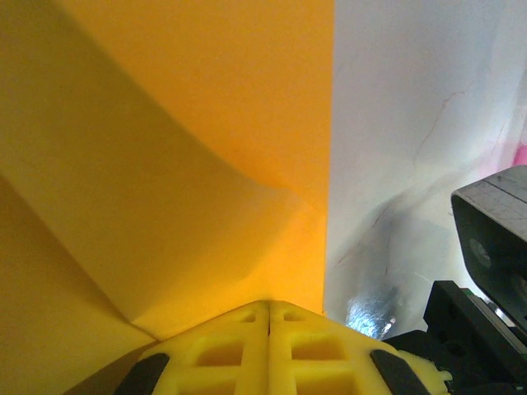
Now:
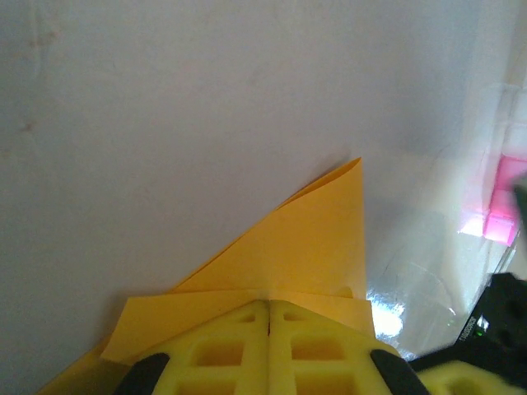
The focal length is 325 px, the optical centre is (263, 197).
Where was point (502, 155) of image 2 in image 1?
[521, 145]
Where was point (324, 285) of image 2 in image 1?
[282, 199]
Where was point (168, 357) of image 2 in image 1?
on the gripper
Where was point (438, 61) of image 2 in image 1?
out of view
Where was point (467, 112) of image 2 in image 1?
[488, 60]
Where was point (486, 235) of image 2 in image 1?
hidden
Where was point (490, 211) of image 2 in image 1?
hidden
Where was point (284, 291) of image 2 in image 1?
[216, 180]
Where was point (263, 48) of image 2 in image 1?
out of view
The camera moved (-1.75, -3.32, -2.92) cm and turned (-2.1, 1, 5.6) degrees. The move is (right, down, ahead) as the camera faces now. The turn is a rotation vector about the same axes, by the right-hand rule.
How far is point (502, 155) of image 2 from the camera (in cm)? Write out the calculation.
Match in image 1: (521, 145)
Lens distortion: small
Without the rotation = (521, 145) rotated by (2.1, -1, -5.6) degrees = (507, 109)
Disparity in y = 109 - 155 = -46 px
Pixels from centre = 109 - 197 = -88 px
Depth = (focal length × move down - pixels from centre × move ahead) / disparity = (325 × (-3.32) - (-88) × (-2.92)) / (-46) = (-1079 - 256.96) / (-46) = -1335.96 / (-46) = 29.0 cm
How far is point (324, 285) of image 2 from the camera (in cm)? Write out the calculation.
Match in image 1: (282, 199)
Lens distortion: small
Without the rotation = (282, 199) rotated by (2.1, -1, -5.6) degrees = (276, 186)
Disparity in y = 186 - 285 = -99 px
Pixels from centre = 186 - 197 = -11 px
Depth = (focal length × move down - pixels from centre × move ahead) / disparity = (325 × (-3.32) - (-11) × (-2.92)) / (-99) = (-1079 - 32.12) / (-99) = -1111.12 / (-99) = 11.2 cm
